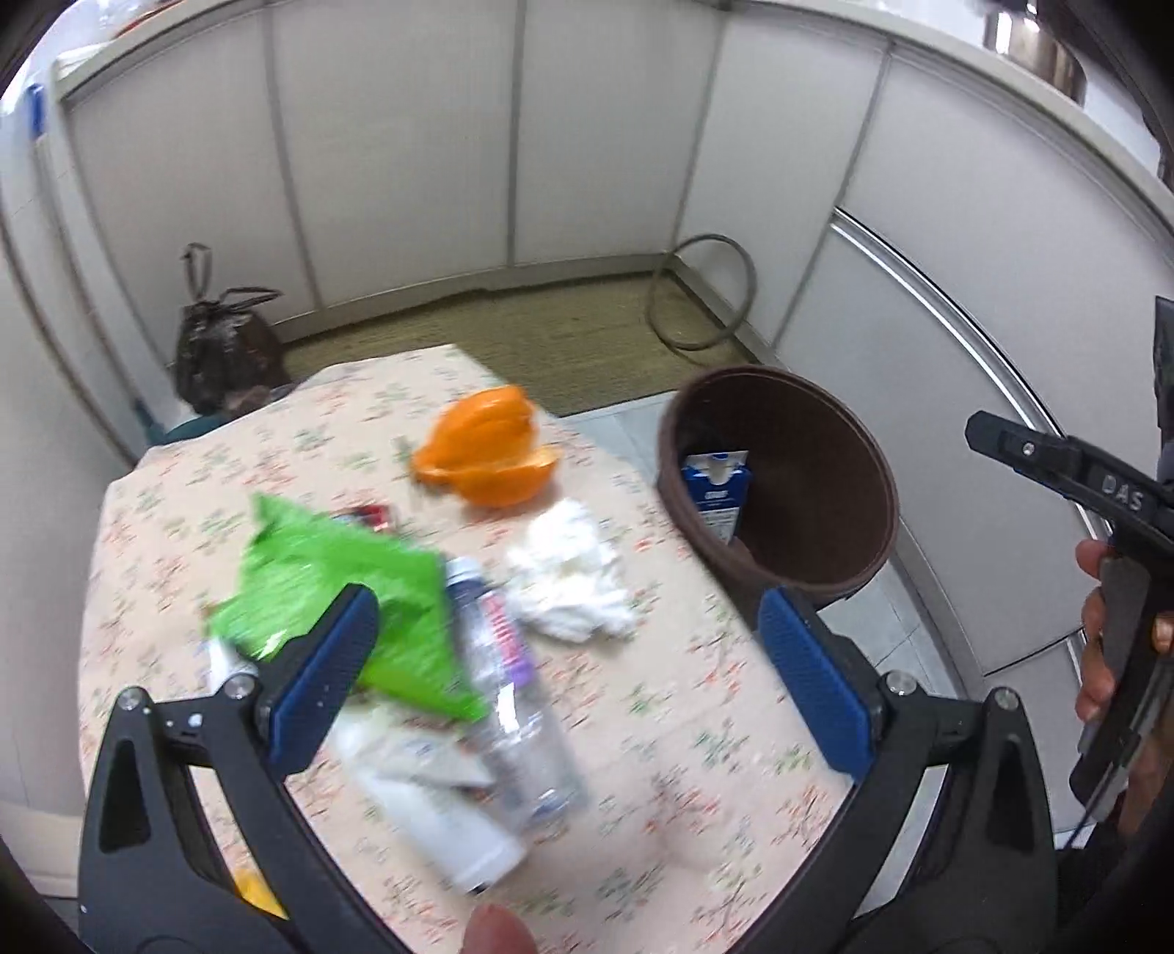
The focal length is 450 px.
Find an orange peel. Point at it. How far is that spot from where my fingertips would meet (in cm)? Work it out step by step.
Where the fingertips would meet: pixel (566, 579), depth ≈ 13.1 cm
Orange peel: pixel (489, 456), depth ≈ 34.4 cm
Forward = object depth − fingertip depth = 34.4 − 13.1 = 21.3 cm
Right of the fingertips ≈ -6.0 cm
Down from the fingertips ≈ -3.9 cm
Distance = √(forward² + right² + down²) = √(21.3² + (-6.0)² + (-3.9)²) = 22.5 cm
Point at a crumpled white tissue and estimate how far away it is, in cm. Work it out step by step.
Pixel: (569, 580)
Edge pixels: (541, 513), (583, 643)
Apparent size = √((583 − 541)² + (643 − 513)²) = 137 px
Physical size ≈ 9.3 cm
Depth = focal length × physical size / apparent size = 450 × 9.3 / 137 = 30.5 cm
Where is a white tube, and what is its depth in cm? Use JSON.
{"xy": [441, 823], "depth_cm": 18.0}
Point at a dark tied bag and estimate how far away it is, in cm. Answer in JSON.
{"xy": [224, 353], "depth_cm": 55.4}
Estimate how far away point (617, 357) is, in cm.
86.2
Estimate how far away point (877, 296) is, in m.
0.528
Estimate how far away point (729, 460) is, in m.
0.536
